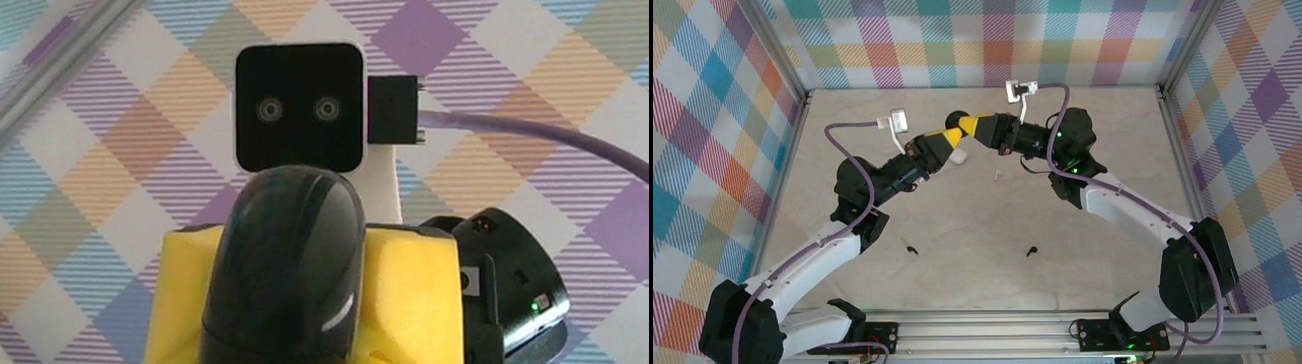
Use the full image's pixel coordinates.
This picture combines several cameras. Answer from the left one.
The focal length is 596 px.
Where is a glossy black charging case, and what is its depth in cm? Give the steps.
Pixel: (280, 320)
Edges: (204, 319), (352, 342)
Size in pixels = √((352 - 204)² + (342 - 319)²) = 150 px
True size ≈ 1.9 cm
Depth = focal length · true size / size in pixels = 596 · 1.9 / 150 = 7.5 cm
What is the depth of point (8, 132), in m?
0.840
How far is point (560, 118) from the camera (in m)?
0.726
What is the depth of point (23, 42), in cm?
77.6
